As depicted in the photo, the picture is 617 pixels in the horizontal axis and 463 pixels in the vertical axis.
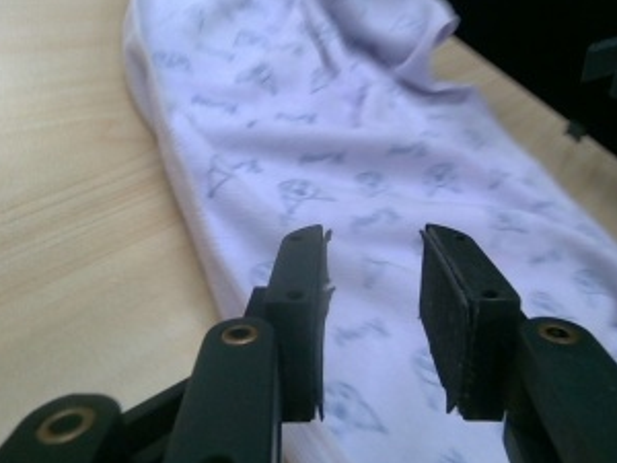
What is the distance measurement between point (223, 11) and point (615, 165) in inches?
16.36

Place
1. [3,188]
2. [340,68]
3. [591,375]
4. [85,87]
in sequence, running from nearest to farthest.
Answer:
[591,375]
[3,188]
[85,87]
[340,68]

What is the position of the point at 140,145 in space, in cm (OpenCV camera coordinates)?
(-8.3, -4.3, 22.6)

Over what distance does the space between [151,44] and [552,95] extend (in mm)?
458

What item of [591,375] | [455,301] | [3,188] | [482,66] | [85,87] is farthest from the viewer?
[482,66]

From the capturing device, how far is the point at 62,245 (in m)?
0.176

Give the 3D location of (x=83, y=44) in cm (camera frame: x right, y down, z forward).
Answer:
(-12.8, -10.7, 26.1)

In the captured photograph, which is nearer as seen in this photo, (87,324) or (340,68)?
(87,324)

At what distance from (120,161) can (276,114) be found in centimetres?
10.1

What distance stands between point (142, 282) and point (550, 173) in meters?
0.348

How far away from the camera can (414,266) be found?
0.224 metres

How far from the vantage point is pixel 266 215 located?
0.211 meters

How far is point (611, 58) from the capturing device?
0.298 m

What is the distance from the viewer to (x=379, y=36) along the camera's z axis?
1.119ft

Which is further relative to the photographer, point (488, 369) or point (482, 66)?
point (482, 66)

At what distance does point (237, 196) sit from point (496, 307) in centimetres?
15.8

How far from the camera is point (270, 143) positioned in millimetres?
254

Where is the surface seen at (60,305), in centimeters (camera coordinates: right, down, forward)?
(-8.7, 2.6, 16.1)

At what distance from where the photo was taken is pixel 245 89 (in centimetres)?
28.2

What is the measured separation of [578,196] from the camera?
1.212 ft

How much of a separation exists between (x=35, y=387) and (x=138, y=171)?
4.15 inches

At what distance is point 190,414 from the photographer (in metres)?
0.056

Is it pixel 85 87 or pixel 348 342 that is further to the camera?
pixel 85 87
